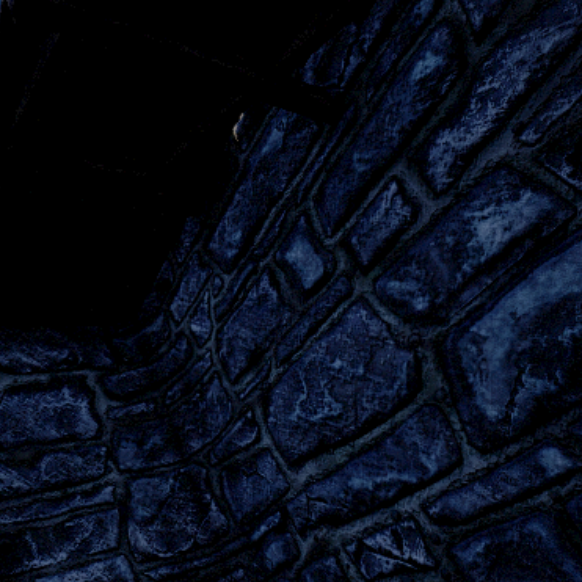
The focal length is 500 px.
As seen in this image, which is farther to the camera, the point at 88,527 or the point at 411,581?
the point at 88,527

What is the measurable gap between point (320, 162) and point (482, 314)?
4.43ft

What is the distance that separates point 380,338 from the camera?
2.75 metres

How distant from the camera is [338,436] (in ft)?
9.55

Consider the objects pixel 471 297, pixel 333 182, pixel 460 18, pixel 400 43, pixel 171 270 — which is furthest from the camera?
pixel 171 270

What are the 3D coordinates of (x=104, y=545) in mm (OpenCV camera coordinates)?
(-1315, 1795, 3198)

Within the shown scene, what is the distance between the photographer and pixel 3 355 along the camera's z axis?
3.79 metres

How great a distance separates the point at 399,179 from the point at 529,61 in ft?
2.24

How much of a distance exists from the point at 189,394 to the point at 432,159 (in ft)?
8.52

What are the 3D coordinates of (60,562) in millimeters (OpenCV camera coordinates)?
(-1532, 1804, 2961)

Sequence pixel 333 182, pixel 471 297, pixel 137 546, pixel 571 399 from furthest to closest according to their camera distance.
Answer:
pixel 137 546
pixel 333 182
pixel 471 297
pixel 571 399

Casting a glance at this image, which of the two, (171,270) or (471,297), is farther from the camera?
(171,270)

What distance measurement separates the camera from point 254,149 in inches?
143

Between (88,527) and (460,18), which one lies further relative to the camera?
(88,527)

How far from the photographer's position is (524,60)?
2.35 metres

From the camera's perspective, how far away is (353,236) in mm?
2934

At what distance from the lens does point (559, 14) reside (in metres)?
2.27

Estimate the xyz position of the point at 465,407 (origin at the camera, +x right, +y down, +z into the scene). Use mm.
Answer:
(791, 549, 2378)

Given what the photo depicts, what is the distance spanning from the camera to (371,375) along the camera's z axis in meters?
2.77

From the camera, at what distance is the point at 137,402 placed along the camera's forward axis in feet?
13.6

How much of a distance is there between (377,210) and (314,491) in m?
1.69

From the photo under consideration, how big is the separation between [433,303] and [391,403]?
1.85ft

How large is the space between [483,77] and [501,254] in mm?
779
